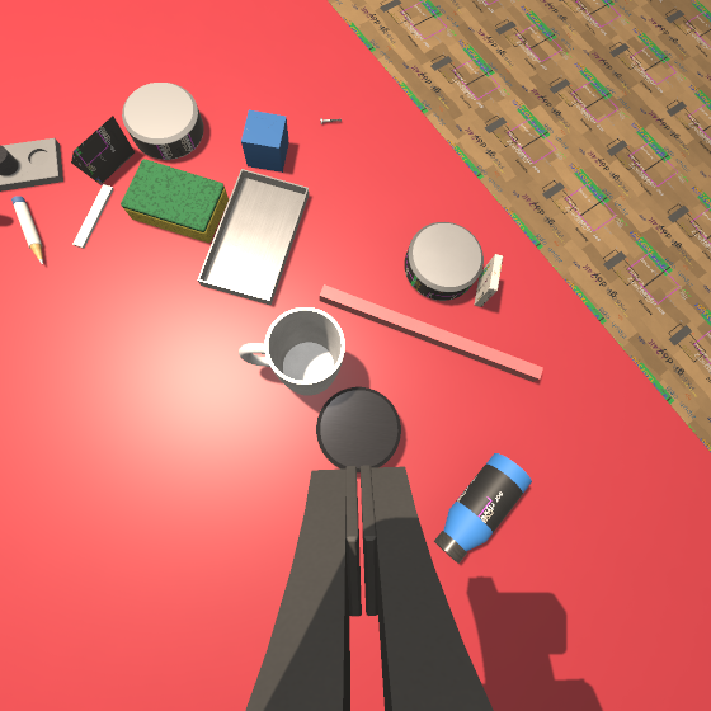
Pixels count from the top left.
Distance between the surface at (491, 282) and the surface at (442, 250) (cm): 6.6 cm
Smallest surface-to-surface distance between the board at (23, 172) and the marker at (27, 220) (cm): 1.7 cm
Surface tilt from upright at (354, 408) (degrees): 90°
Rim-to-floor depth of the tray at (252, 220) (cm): 1.4 cm
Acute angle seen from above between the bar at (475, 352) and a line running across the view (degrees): 21°
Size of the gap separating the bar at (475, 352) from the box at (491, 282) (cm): 4.8 cm
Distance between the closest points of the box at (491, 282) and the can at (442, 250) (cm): 0.5 cm
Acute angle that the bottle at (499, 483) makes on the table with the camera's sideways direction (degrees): 47°
